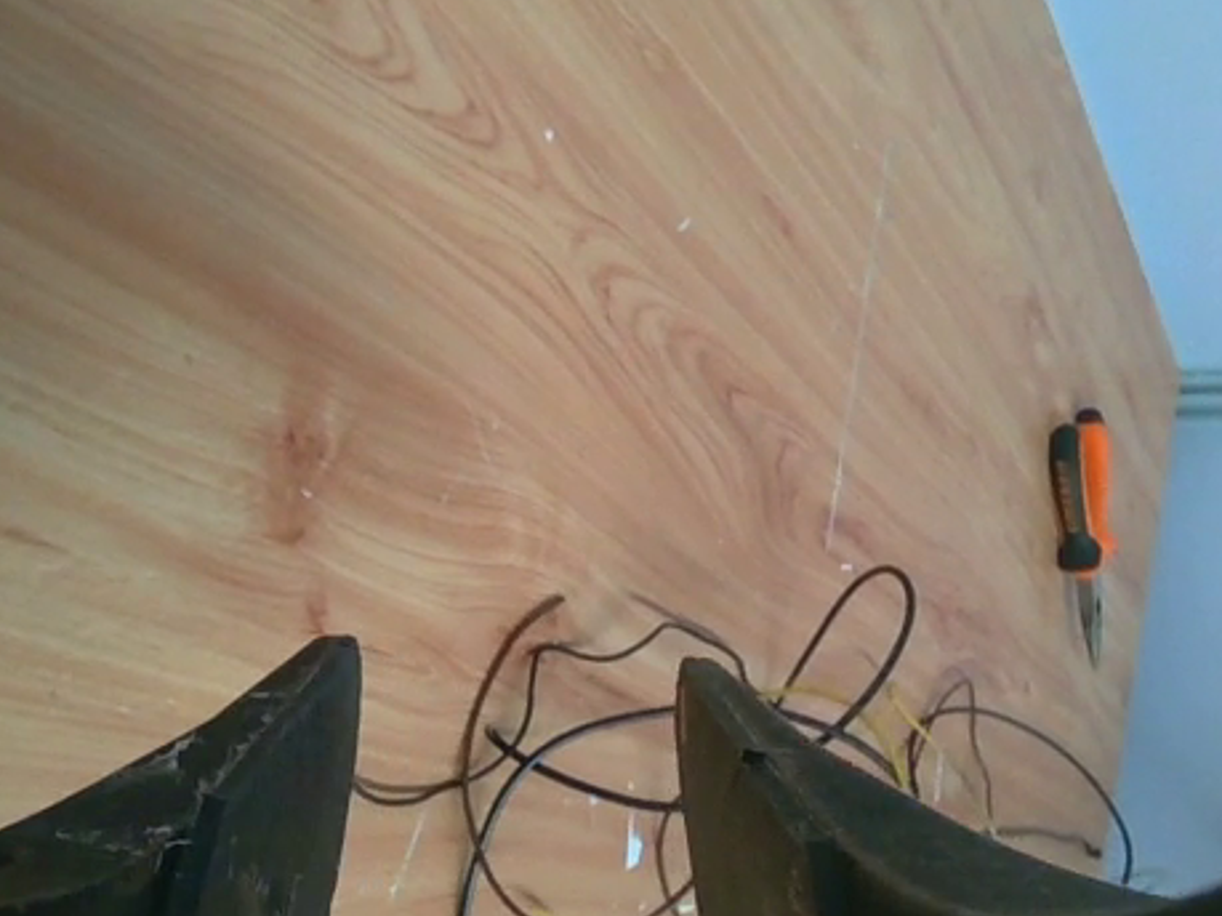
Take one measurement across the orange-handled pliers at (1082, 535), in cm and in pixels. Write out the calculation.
Physical size ≈ 14.9 cm
Opposite edges: (1079, 411), (1086, 648)
Size in the image = sqrt((1086 - 1079)^2 + (648 - 411)^2) = 237 px
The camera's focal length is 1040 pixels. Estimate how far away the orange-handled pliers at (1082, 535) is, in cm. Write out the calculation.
Distance from the camera = focal length * physical size / size in the image = 1040 * 14.9 / 237 = 65.4 cm
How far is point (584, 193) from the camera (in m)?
0.282
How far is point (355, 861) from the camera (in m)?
0.238
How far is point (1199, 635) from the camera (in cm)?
86.1
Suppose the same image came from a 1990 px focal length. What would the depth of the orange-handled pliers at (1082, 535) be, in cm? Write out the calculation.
Distance from the camera = focal length * physical size / size in the image = 1990 * 14.9 / 237 = 125.1 cm
